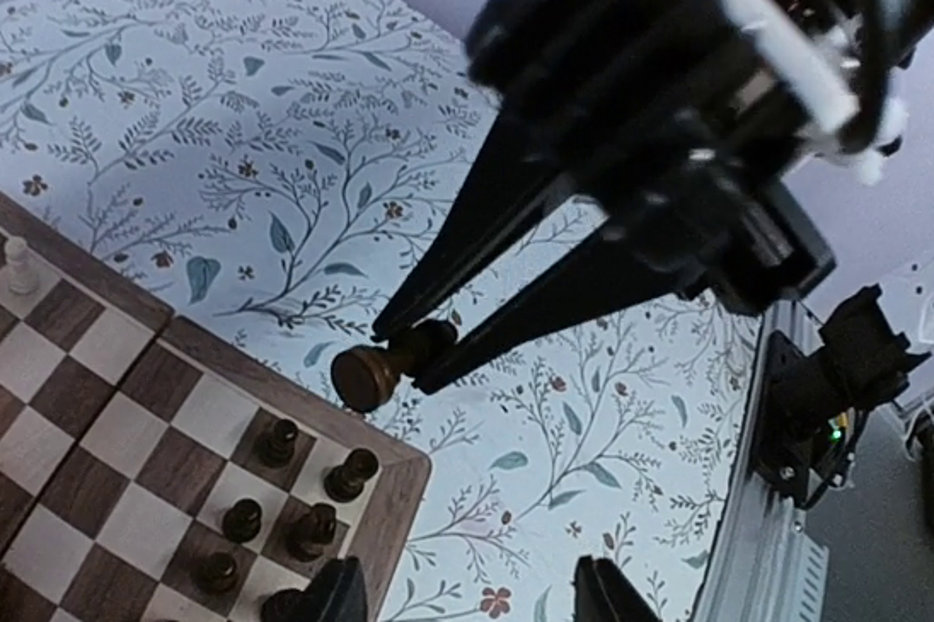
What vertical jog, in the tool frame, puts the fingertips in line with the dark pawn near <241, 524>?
Down 82 millimeters.
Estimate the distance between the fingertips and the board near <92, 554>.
172 millimeters.
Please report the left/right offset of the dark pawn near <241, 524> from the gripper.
Left 89 millimeters.
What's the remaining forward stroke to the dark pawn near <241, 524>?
81 millimeters.
